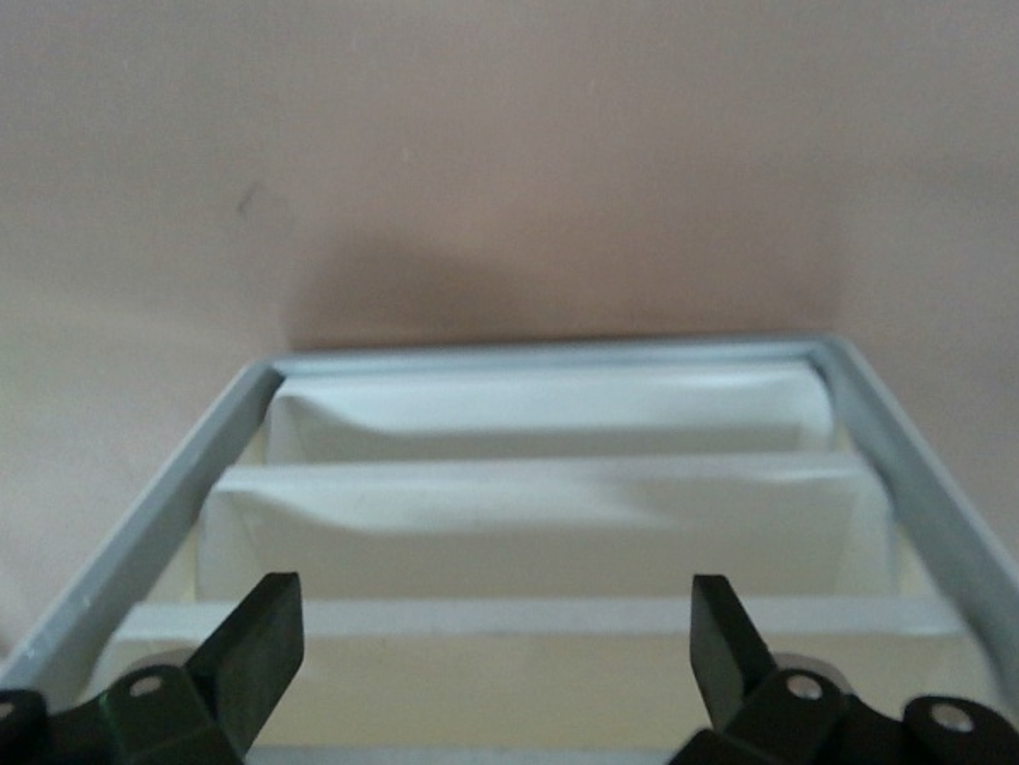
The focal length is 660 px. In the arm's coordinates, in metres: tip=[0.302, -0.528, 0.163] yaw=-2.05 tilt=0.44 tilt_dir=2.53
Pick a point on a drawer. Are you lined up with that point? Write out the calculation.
Drawer: pixel (533, 620)
Where the gripper would land: (536, 311)
Gap right in the image ≈ 0.008 m
Gap up in the image ≈ -0.018 m
Image right, in the arm's axes = (cos(yaw), sin(yaw)) = (cos(-2.05), sin(-2.05)) = (-0.461, -0.887)
Image up, in the arm's axes = (-sin(yaw), cos(yaw)) = (0.887, -0.461)
Move = gap right · image right + gap up · image up = 0.008 · (-0.461, -0.887) + (-0.018) · (0.887, -0.461) = (-0.020, 0.001) m
New position = tip + move = (0.302, -0.528) + (-0.020, 0.001) = (0.282, -0.527) m
Length of the move = √((-0.020)² + 0.001²) = 0.02002 m
Lined up (within 0.02 m)? 0.02002 ≥ 0.02, so no
